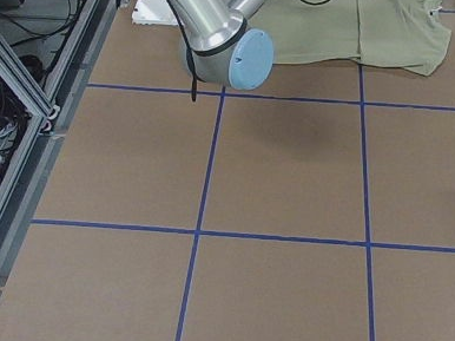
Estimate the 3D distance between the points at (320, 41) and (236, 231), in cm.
65.5
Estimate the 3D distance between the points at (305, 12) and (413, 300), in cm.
91.9
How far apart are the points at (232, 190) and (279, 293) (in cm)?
26.9
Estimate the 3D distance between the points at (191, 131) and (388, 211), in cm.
55.3
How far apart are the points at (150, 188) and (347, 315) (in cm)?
54.9
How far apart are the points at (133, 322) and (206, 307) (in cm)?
15.3
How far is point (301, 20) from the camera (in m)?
1.421
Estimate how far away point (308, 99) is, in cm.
124.7
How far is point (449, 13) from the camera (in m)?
1.453
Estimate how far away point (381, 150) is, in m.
1.151
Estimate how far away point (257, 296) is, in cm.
94.2
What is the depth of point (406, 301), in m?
0.933
